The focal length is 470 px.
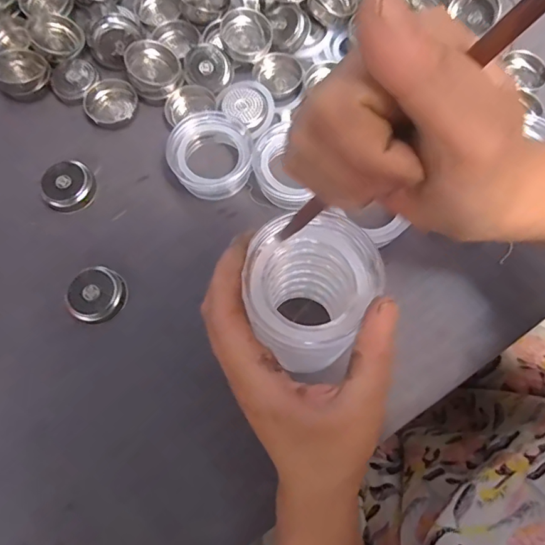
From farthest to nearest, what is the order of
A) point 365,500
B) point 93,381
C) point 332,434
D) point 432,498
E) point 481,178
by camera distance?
point 365,500 > point 432,498 > point 93,381 > point 332,434 > point 481,178

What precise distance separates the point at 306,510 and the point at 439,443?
272mm

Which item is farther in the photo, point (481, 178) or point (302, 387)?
point (302, 387)

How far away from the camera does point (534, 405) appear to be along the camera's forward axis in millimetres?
405

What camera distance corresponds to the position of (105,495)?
33.2 cm

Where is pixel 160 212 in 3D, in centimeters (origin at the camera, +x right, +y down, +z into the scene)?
(-9.3, -5.0, 39.8)

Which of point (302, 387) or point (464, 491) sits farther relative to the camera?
point (464, 491)

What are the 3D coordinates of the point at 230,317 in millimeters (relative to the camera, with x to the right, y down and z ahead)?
(-19, 20, 216)

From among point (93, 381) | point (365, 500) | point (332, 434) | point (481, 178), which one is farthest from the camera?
point (365, 500)

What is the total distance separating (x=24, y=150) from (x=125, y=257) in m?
0.137

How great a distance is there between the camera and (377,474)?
46.6 centimetres

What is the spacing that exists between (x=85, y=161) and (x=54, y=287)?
0.365 feet

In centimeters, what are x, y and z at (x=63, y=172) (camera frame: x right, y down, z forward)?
(-17.1, -8.2, 39.4)

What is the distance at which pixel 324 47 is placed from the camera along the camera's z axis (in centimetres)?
43.9

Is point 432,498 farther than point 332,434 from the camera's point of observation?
Yes

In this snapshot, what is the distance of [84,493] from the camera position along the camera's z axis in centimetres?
33.5

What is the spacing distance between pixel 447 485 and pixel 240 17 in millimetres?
435

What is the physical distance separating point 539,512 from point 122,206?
1.198 feet

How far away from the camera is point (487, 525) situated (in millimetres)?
301

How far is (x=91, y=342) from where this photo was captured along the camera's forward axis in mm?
364

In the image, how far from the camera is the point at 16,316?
37.4cm

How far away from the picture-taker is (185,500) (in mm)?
321

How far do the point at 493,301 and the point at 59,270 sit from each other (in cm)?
34.3
